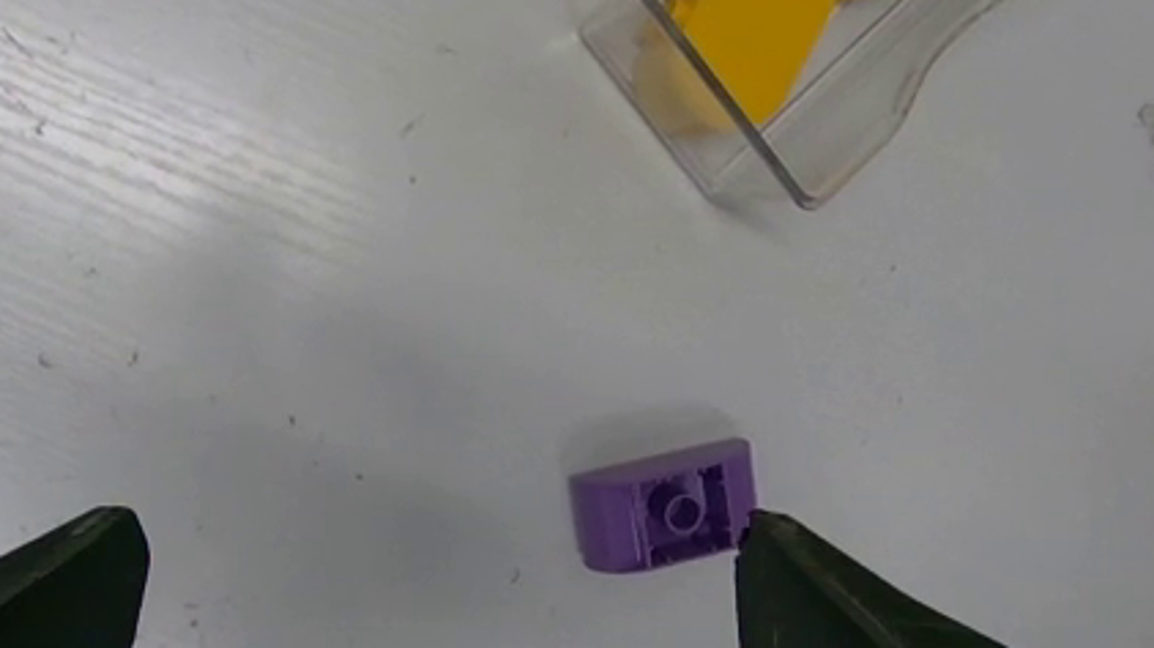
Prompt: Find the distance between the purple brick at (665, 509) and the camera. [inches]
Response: Approximately 13.7 inches

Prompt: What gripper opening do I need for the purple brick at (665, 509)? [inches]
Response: Approximately 1.4 inches

